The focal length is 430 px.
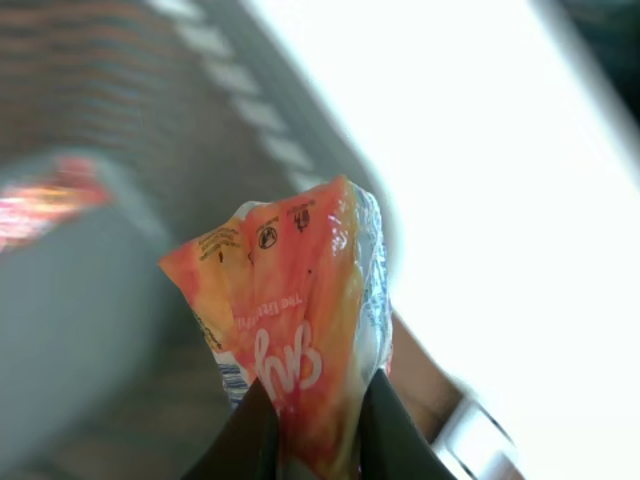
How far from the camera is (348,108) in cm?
54.0

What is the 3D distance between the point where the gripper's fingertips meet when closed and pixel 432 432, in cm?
63.0

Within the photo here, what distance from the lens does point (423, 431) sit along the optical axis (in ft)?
2.090

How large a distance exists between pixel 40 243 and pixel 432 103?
43.0 centimetres

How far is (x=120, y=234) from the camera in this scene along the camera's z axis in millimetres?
463

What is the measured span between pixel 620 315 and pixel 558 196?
0.162 m

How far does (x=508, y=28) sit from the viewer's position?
40.8cm

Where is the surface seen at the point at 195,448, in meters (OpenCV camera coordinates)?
(-0.130, 0.217, 0.444)

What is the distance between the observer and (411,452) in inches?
2.39

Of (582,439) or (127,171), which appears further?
(582,439)

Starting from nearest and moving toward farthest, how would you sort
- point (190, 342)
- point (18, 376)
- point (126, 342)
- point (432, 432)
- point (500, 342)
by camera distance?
point (18, 376) → point (126, 342) → point (190, 342) → point (500, 342) → point (432, 432)

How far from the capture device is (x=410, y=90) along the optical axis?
0.488 meters

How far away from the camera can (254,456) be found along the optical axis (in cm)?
6.1

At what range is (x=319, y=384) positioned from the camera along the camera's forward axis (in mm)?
78

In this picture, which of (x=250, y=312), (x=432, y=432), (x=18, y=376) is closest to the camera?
(x=250, y=312)

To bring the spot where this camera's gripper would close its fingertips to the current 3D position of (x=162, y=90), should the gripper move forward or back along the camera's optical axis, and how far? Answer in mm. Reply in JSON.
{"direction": "forward", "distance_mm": 319}

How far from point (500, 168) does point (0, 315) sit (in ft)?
1.690

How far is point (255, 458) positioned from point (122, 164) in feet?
1.592

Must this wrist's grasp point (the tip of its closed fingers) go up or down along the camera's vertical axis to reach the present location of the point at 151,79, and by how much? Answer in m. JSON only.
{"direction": "up", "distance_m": 0.187}

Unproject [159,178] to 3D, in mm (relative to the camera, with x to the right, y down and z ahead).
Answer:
(-178, -69, 475)

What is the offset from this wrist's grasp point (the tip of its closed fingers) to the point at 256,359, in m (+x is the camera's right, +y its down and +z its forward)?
(-0.010, -0.010, -0.008)

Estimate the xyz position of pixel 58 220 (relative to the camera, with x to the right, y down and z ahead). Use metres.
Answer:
(-0.263, -0.019, 0.426)

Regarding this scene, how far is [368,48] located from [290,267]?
0.460m

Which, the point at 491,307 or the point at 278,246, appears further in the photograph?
the point at 491,307

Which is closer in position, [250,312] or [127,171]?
[250,312]

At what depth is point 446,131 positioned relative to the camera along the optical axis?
0.492 metres

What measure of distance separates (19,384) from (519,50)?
0.546 m
